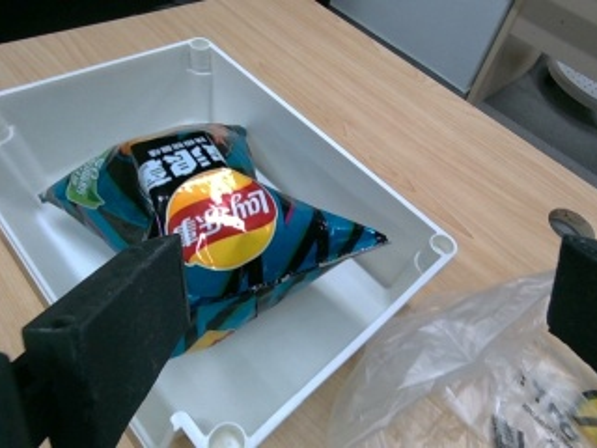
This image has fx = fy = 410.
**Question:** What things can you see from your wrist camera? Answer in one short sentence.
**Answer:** I can see a Lay's bag, a white plastic bin, a clear plastic bag, a wooden table and my black gripper fingers.

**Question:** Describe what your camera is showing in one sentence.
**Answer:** A blue Lay's chip bag lies in an open white bin on a wood-grain table, with a clear plastic bag beside the bin and black gripper fingers at the edges of the view.

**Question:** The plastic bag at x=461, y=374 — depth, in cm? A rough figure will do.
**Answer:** Estimated at 21 centimeters.

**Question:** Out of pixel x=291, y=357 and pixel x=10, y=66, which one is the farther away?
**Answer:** Pixel x=10, y=66 is the farther one.

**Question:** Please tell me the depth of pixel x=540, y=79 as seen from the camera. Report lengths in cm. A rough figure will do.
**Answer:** Roughly 174 centimeters.

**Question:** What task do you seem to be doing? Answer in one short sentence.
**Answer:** I seem to be either picking a bag of chips out of a white bin or placing it there.

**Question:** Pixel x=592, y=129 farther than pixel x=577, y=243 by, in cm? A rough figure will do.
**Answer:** Depth difference is 146 centimeters.

